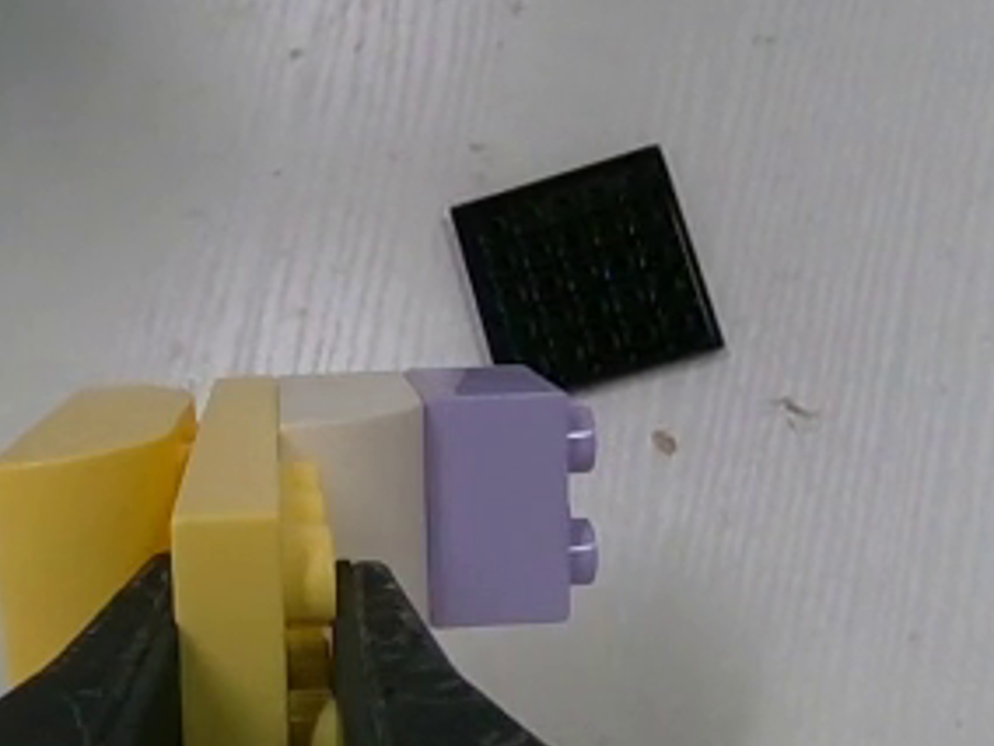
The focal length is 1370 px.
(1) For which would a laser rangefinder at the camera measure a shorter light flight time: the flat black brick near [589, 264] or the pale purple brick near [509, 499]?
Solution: the pale purple brick
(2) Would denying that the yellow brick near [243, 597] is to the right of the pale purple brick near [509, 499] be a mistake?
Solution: no
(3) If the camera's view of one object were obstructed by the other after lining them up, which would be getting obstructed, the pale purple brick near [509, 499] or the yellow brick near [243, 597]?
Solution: the pale purple brick
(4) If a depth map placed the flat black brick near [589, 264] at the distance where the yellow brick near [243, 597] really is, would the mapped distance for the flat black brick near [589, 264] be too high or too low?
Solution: too low
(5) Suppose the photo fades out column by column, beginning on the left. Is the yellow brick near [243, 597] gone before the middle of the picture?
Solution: yes
